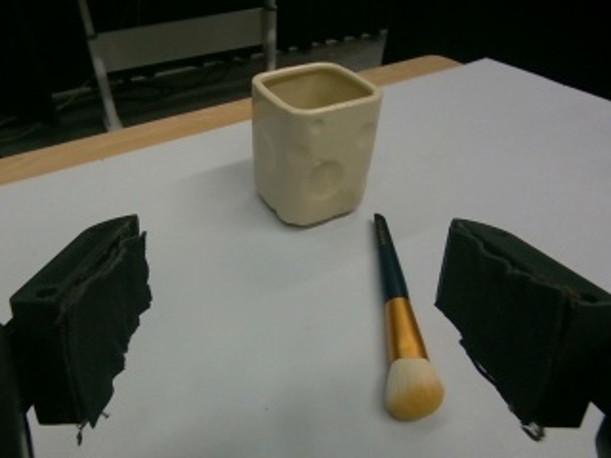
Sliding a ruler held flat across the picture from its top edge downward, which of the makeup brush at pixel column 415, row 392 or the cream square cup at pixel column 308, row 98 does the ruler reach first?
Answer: The cream square cup.
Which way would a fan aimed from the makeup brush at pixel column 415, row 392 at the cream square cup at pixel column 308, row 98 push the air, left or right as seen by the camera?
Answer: Left.
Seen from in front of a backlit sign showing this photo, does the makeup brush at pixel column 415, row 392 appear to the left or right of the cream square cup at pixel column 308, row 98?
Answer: Right.
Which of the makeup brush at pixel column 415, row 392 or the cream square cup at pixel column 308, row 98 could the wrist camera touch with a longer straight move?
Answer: The cream square cup.
